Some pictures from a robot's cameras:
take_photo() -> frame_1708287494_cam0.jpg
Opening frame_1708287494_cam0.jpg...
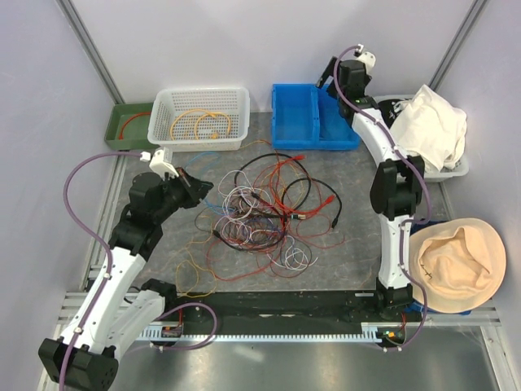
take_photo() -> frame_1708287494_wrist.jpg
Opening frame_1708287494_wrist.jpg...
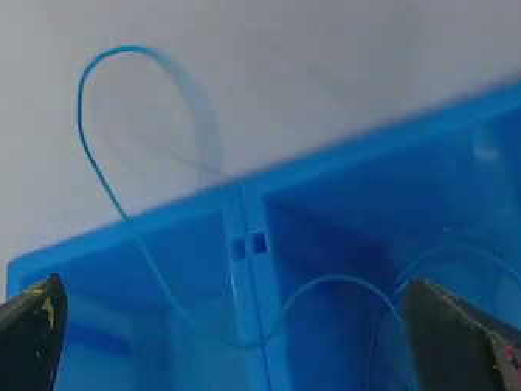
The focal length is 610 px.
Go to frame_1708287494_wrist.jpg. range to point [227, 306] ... 401 mm.
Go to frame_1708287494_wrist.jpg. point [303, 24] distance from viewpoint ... 226 mm.
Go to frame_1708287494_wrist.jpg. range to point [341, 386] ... 317 mm.
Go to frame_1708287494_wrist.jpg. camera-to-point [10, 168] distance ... 271 mm.
